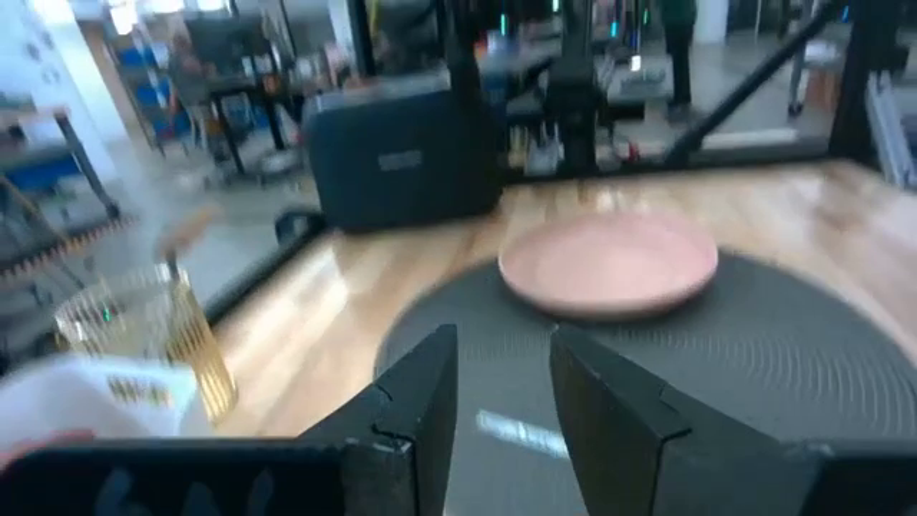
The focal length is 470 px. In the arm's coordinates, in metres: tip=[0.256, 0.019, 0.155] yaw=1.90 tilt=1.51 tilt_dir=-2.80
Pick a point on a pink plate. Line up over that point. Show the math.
Pink plate: pixel (616, 264)
Going straight down, the gripper lands: below the image
Gap right in the image ≈ 0.118 m
Gap up in the image ≈ 0.319 m
Image right, in the arm's axes = (cos(yaw), sin(yaw)) = (cos(1.90), sin(1.90)) = (-0.323, 0.946)
Image up, in the arm's axes = (-sin(yaw), cos(yaw)) = (-0.946, -0.323)
Move = gap right × image right + gap up × image up = 0.118 × (-0.323, 0.946) + 0.319 × (-0.946, -0.323) = (-0.340, 0.009) m
Goal = tip + move = (0.256, 0.019) + (-0.340, 0.009) = (-0.084, 0.028) m
Distance to move = √((-0.340)² + 0.009²) = 0.340 m
Already lined up (within 0.02 m)? 0.340 ≥ 0.02, so no
